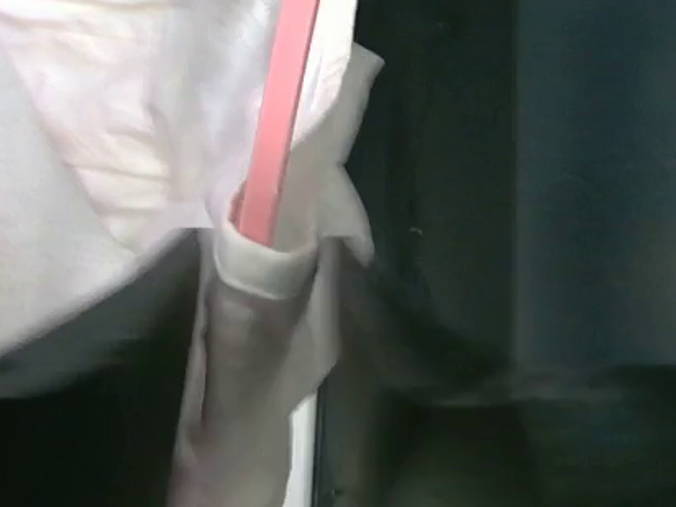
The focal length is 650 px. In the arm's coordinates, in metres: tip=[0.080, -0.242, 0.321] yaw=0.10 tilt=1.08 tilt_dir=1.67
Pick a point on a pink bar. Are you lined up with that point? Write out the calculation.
Pink bar: at (266, 159)
Spot straight below the gripper: (265, 249)
Offset right in the image: about 0.001 m
Offset up in the image: about 0.015 m
Image right, in the arm's axes = (cos(yaw), sin(yaw)) = (cos(0.10), sin(0.10)) = (0.995, 0.100)
Image up, in the arm's axes = (-sin(yaw), cos(yaw)) = (-0.100, 0.995)
Move = offset right * image right + offset up * image up = 0.001 * (0.995, 0.100) + 0.015 * (-0.100, 0.995) = (-0.001, 0.015) m
Goal = tip + move = (0.080, -0.242) + (-0.001, 0.015) = (0.079, -0.227) m
Length of the move = sqrt((-0.001)^2 + 0.015^2) = 0.015 m
Lined up (within 0.02 m)? 0.015 < 0.02, so yes
